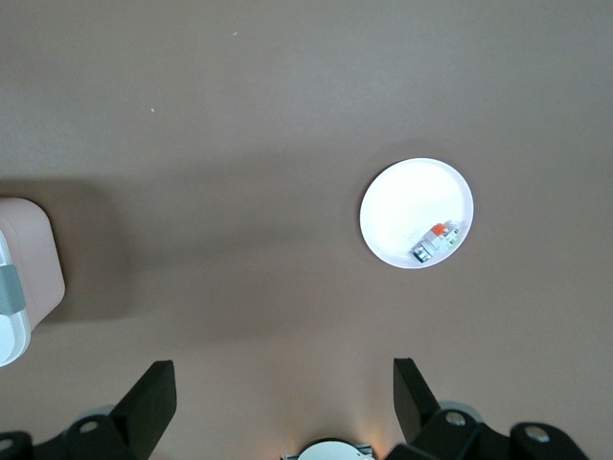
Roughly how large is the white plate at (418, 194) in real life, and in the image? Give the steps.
Physical size ≈ 18.4 cm
Edge pixels: (360, 213), (472, 213)
Size in the image = 472 - 360 = 112 px
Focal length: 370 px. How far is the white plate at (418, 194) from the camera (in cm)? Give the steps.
Distance = focal length * physical size / size in the image = 370 * 18.4 / 112 = 60.8 cm
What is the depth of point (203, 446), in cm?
74.1
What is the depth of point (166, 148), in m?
0.57
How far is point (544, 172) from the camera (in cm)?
60.0
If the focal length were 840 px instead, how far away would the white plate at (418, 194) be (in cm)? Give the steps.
Distance = focal length * physical size / size in the image = 840 * 18.4 / 112 = 138.0 cm
